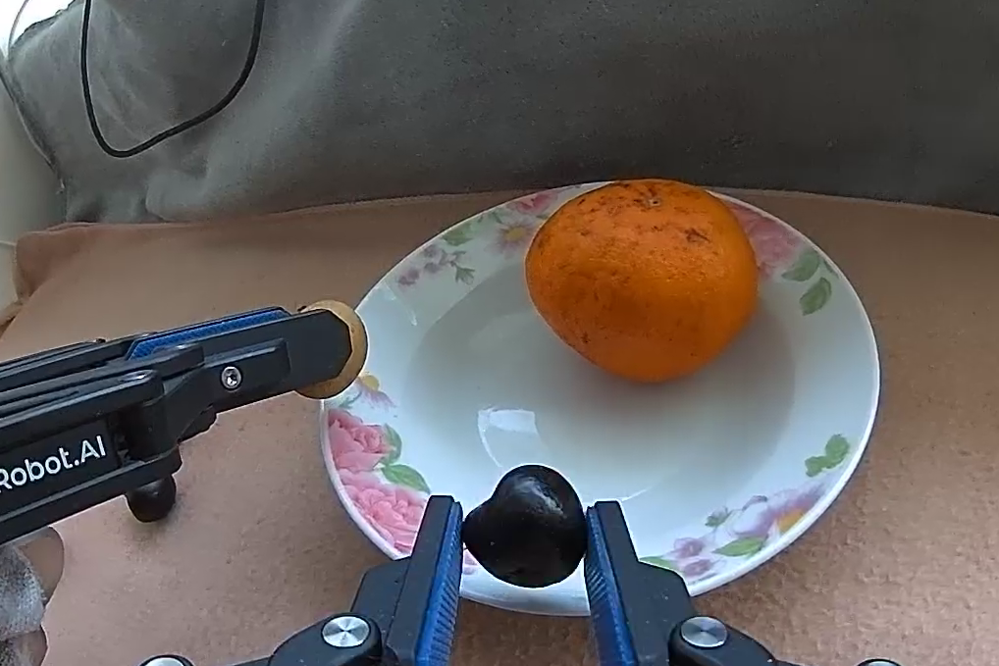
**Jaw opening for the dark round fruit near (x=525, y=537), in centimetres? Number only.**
2.2

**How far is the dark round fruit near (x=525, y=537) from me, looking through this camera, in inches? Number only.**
4.4

